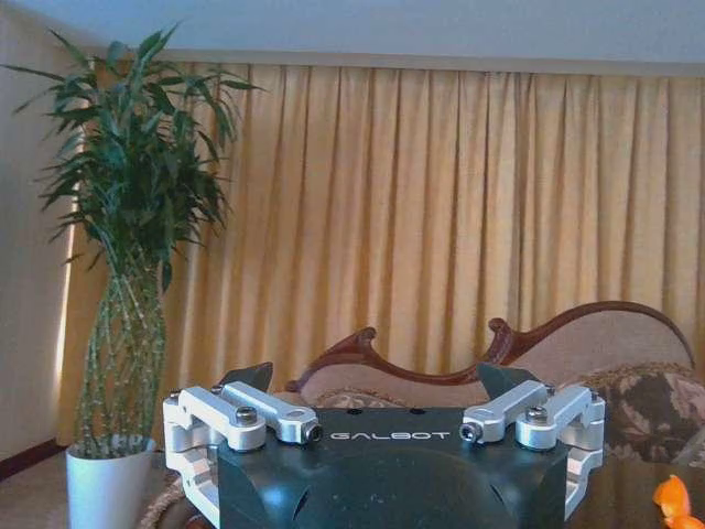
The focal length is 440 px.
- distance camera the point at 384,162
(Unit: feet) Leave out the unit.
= 8
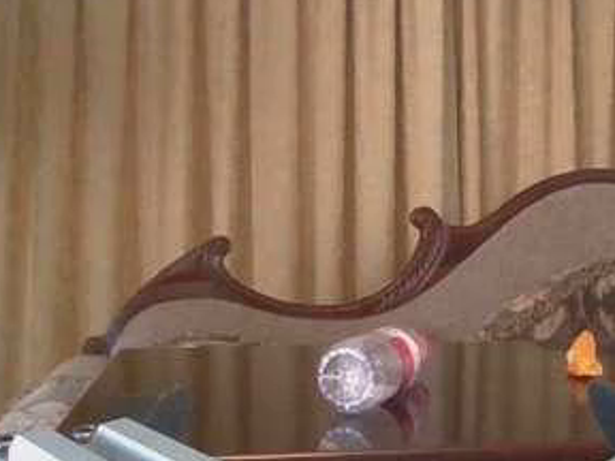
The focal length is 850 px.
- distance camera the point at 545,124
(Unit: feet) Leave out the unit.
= 9
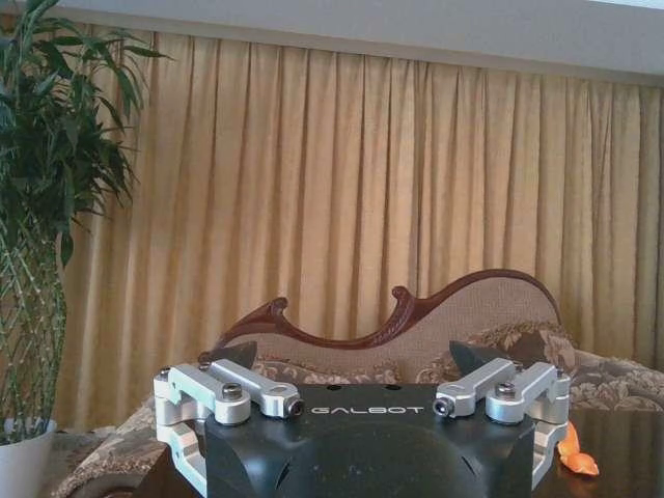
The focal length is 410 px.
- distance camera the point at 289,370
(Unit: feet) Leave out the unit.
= 5
